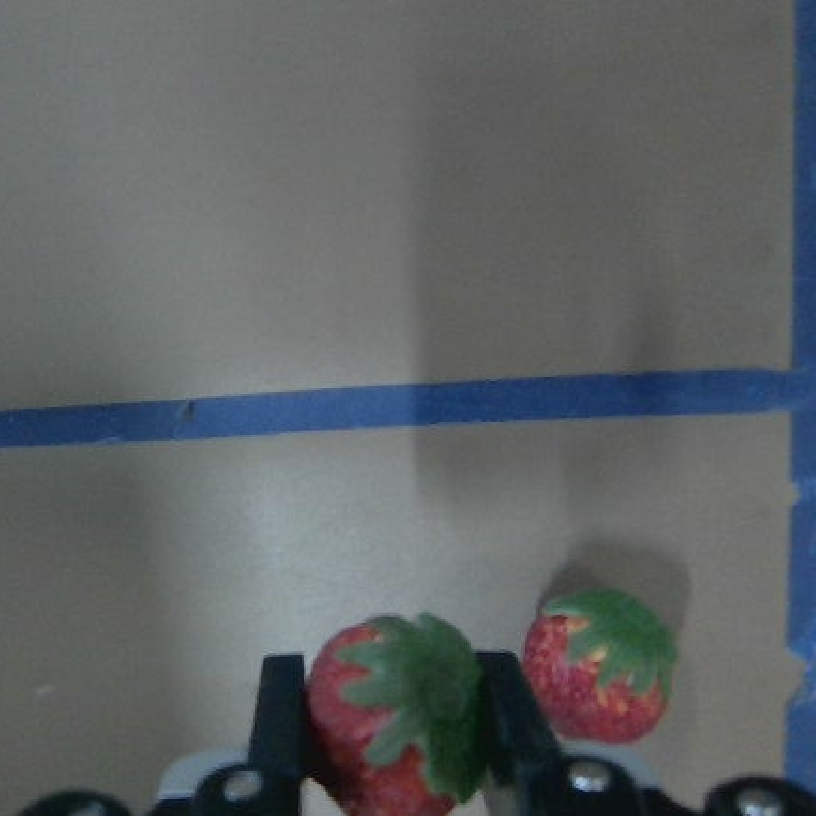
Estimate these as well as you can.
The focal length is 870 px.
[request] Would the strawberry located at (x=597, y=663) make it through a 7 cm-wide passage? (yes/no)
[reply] Yes.
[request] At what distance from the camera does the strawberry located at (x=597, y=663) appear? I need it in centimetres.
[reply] About 17.4 cm.
